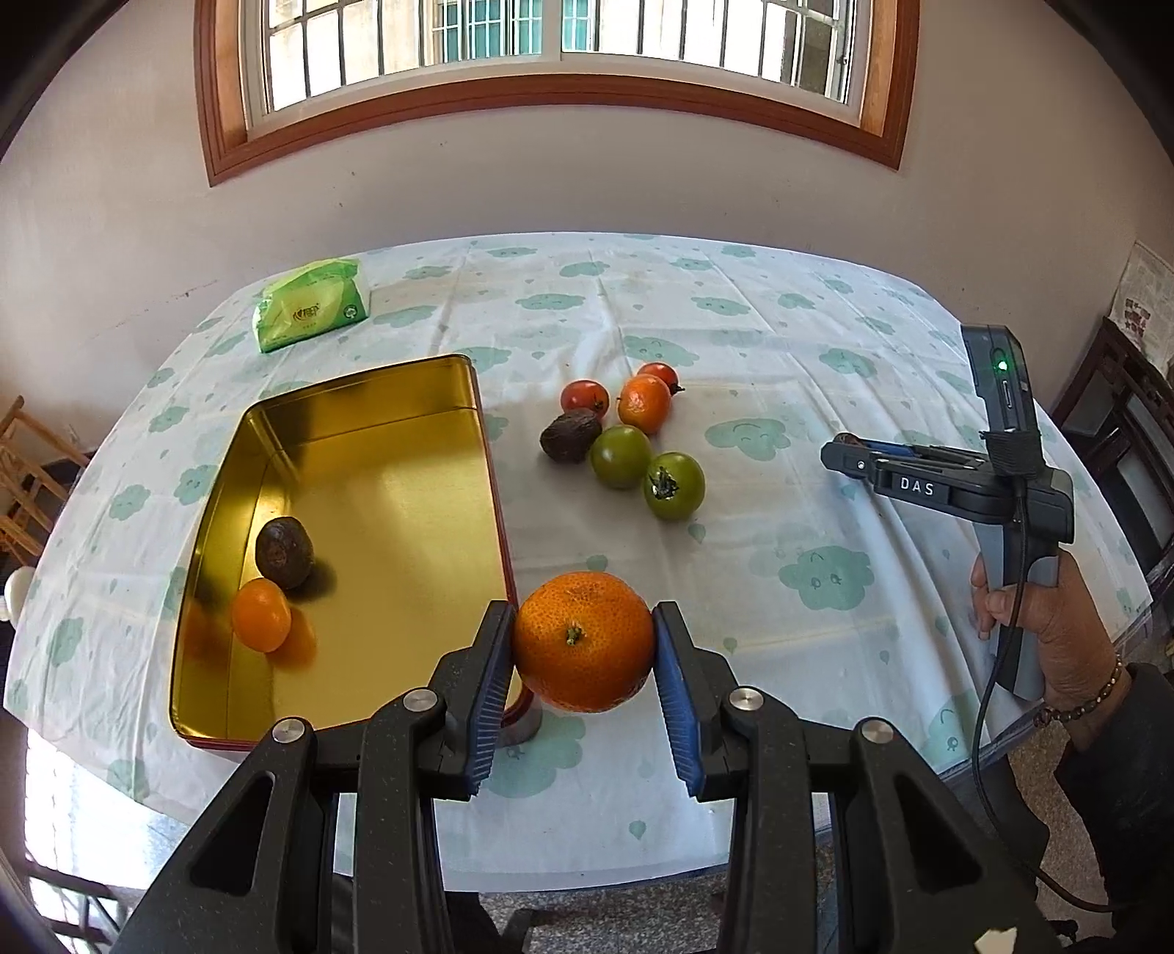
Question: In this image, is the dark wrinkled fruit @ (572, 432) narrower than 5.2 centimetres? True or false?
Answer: true

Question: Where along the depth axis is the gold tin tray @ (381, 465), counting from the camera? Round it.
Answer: roughly 29 centimetres

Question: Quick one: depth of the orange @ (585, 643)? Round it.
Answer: roughly 10 centimetres

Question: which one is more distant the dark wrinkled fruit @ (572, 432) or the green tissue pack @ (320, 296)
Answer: the green tissue pack

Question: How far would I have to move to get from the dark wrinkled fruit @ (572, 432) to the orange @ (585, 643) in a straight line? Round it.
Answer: roughly 19 centimetres

